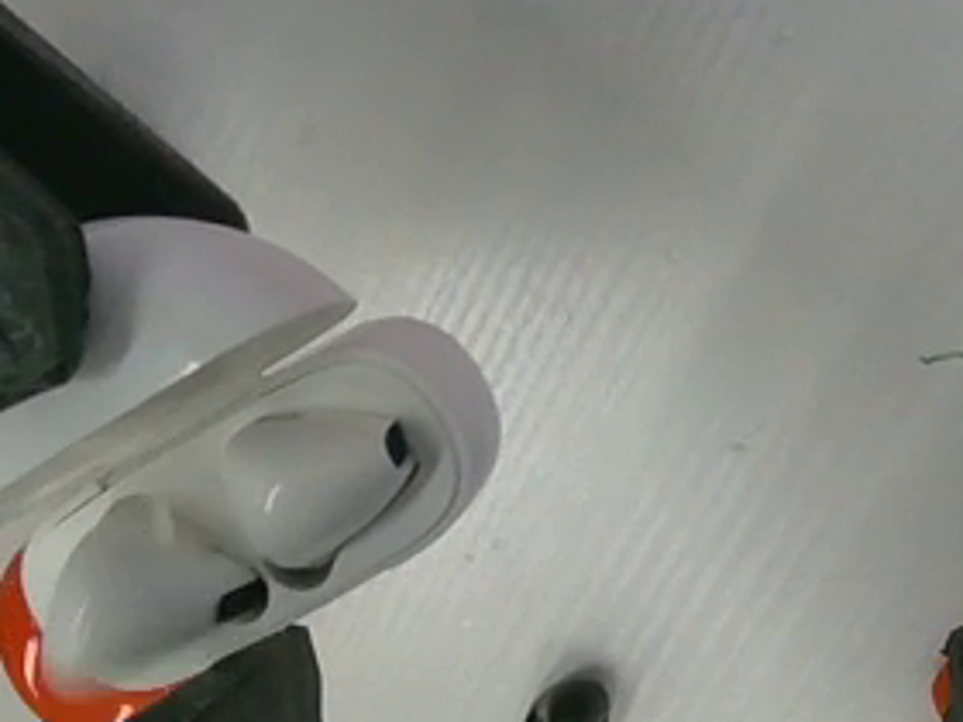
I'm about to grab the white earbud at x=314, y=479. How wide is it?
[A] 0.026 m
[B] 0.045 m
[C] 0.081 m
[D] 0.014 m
[D] 0.014 m

